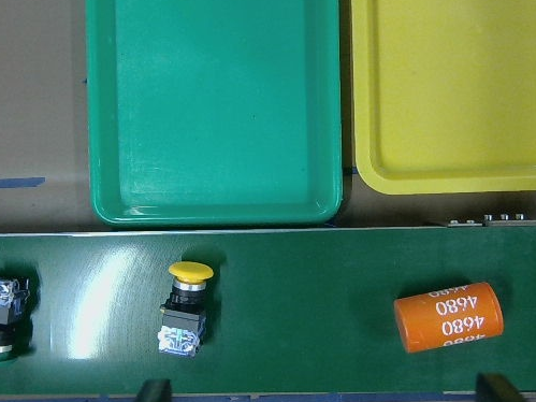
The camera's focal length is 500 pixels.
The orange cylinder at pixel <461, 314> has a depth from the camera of 432 mm.
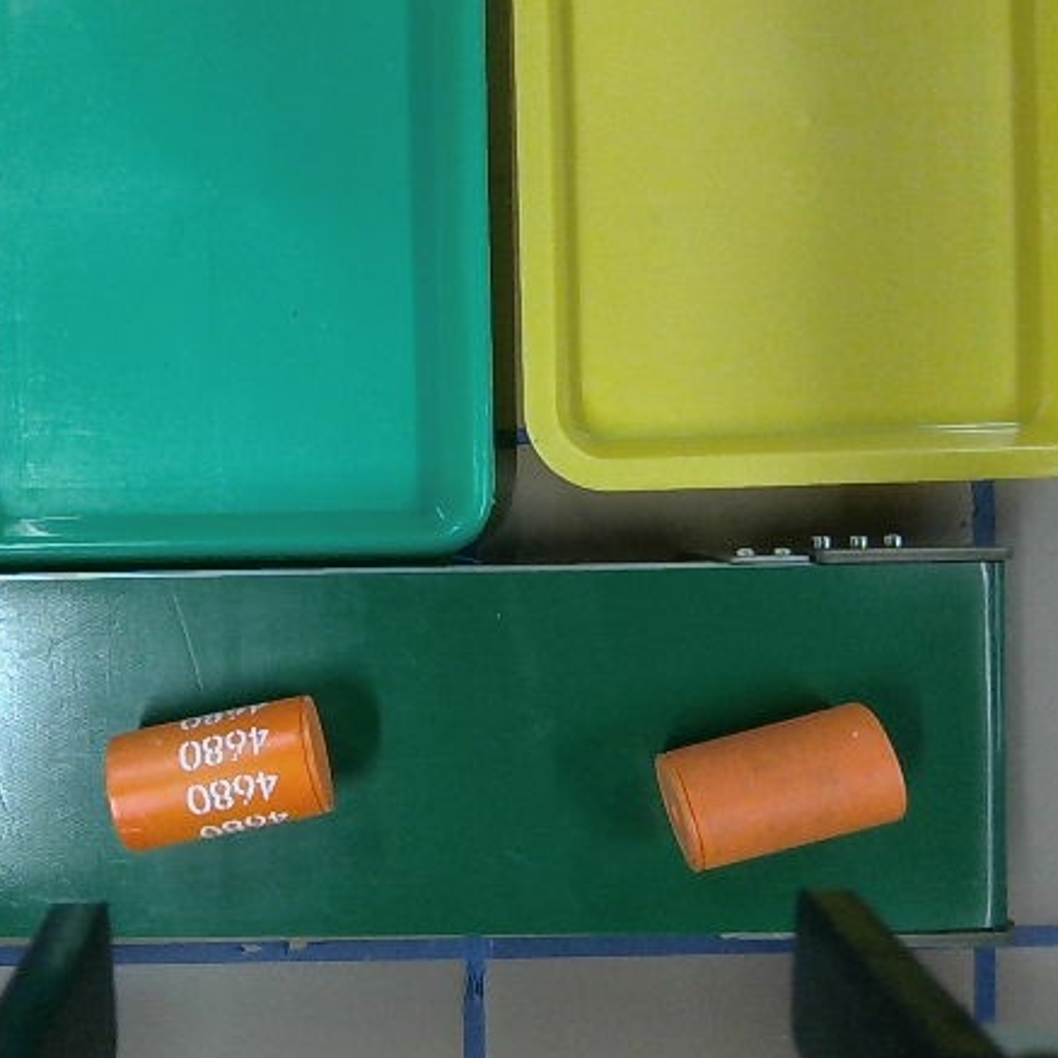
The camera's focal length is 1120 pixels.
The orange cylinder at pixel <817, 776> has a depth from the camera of 432 mm.
